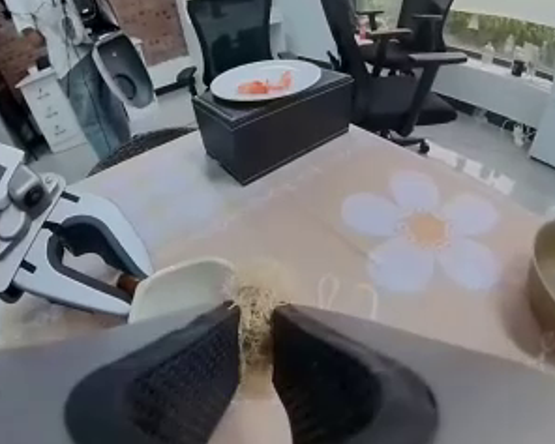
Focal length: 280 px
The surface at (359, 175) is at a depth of 0.36 m.
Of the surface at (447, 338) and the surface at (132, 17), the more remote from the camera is the surface at (132, 17).
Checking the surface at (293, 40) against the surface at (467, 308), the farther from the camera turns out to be the surface at (293, 40).
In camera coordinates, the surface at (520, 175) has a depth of 1.44 m.
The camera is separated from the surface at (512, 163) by 1.51 m.
